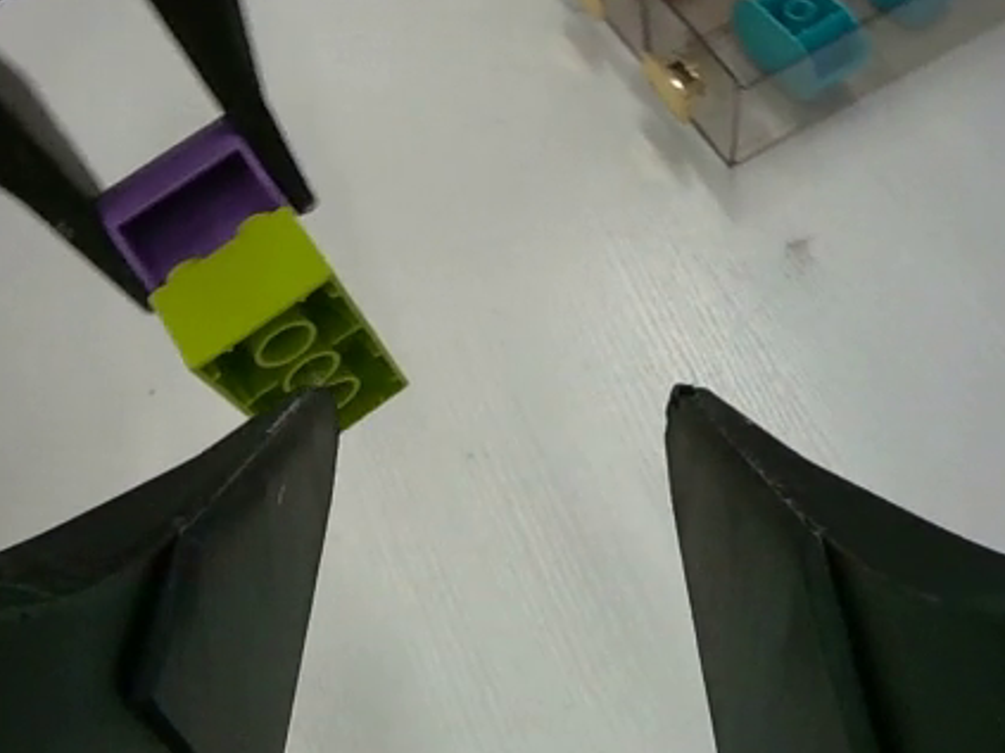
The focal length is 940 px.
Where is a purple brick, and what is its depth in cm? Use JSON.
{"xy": [181, 205], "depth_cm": 19.1}
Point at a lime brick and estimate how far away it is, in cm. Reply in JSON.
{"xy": [260, 314], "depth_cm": 17.1}
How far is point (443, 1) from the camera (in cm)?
54.9
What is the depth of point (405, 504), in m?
0.407
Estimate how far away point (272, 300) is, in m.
0.172
